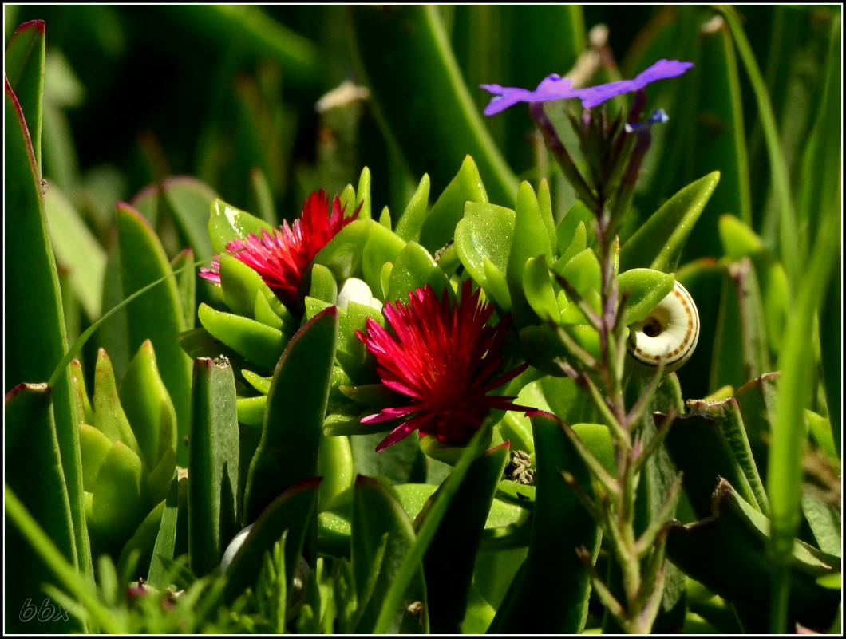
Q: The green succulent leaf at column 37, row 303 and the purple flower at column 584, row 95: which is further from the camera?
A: the green succulent leaf
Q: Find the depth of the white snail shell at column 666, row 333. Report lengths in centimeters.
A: 21.2 centimeters
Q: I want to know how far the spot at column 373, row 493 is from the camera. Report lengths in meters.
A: 0.188 meters
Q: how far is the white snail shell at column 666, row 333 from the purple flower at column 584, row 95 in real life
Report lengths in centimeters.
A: 5.4 centimeters
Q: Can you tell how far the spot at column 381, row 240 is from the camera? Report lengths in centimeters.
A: 22.0 centimeters
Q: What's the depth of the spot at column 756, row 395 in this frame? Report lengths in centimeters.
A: 22.9 centimeters
